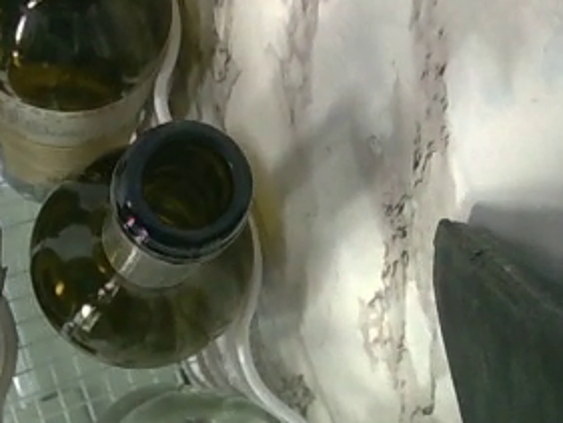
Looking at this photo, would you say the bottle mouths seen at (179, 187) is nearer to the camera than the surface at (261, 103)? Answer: Yes.
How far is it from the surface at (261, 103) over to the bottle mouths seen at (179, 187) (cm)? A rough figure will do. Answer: 9 centimeters.
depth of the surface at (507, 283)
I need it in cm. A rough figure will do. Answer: 11 centimeters.
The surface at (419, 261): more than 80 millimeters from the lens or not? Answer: Yes.
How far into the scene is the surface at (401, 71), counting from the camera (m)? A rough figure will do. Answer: 0.15 meters.
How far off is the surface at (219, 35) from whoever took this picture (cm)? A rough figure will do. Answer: 26 centimeters.
